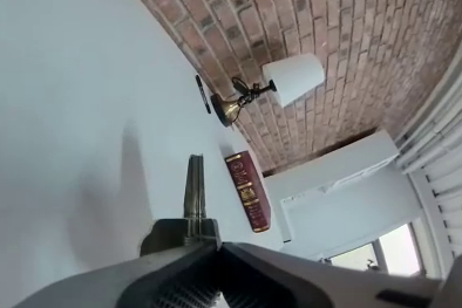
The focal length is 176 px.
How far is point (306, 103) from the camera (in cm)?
85.4
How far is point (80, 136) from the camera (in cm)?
12.7
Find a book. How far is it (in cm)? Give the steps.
Location: (247, 191)
Edges: (236, 152), (265, 229)
Span in the image = sqrt((265 - 236)**2 + (229 - 152)**2) = 82 px
Actual span ~ 21.9 cm
Depth = focal length * actual span / span in the image = 176 * 21.9 / 82 = 47.0 cm
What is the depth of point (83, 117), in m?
0.135
